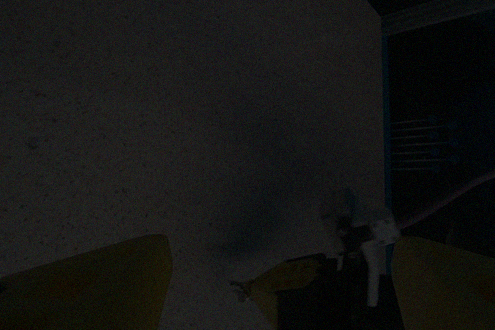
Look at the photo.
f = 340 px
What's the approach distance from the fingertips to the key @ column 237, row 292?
0.164 m.
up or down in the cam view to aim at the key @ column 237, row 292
Down.
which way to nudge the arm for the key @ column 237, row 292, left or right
Left.
